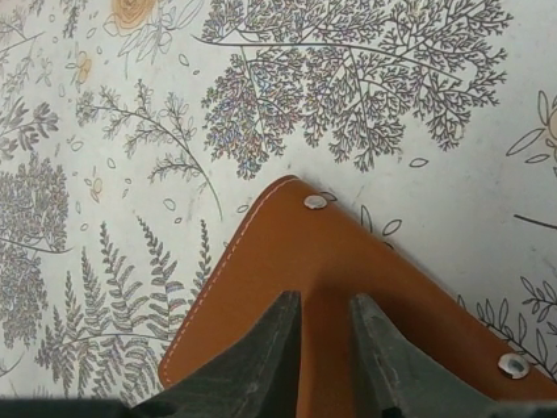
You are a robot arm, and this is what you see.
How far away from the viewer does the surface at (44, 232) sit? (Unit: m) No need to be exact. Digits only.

0.31

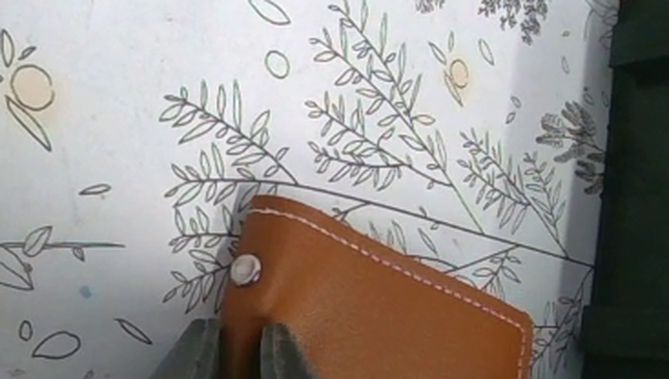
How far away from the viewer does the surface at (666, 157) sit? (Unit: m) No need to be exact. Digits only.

0.24

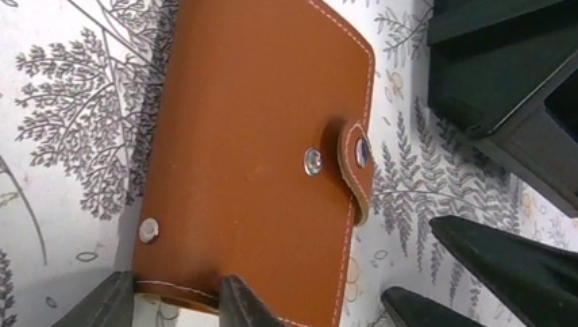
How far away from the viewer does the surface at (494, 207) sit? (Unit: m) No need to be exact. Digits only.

0.33

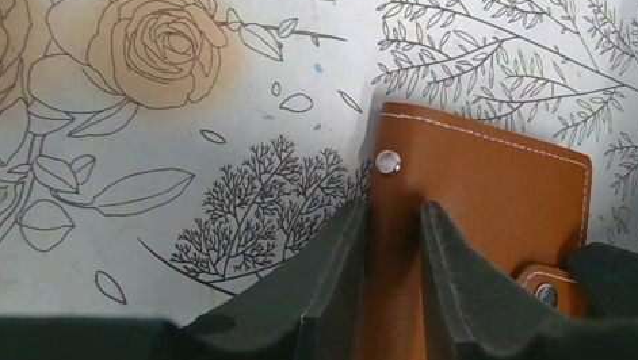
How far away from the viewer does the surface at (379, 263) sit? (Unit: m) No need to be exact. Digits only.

0.15

